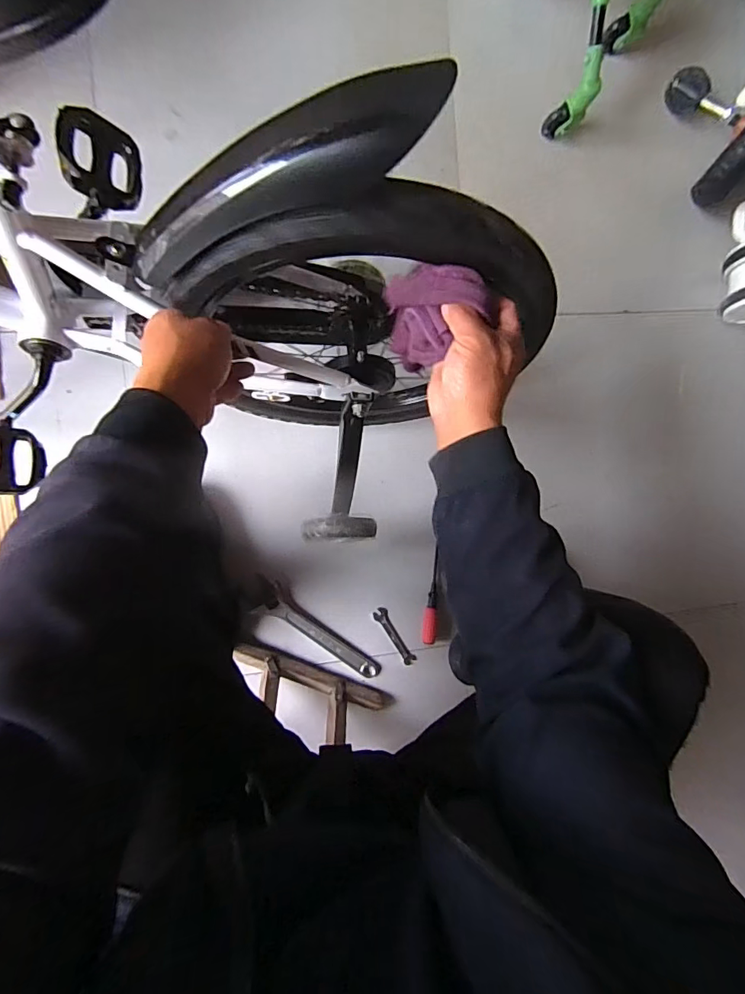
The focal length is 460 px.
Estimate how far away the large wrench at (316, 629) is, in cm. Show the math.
Opposite edges: (259, 590), (381, 669)
Real size parallel to the image plane ≈ 25.7 cm
Apparent size = √((381 - 259)² + (669 - 590)²) = 145 px
Depth = focal length · real size / apparent size = 460 · 25.7 / 145 = 81.5 cm
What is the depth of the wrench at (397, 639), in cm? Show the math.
Opposite edges: (376, 609), (413, 663)
Real size parallel to the image plane ≈ 11.9 cm
Apparent size = √((413 - 376)² + (663 - 609)²) = 65 px
Depth = focal length · real size / apparent size = 460 · 11.9 / 65 = 84.2 cm
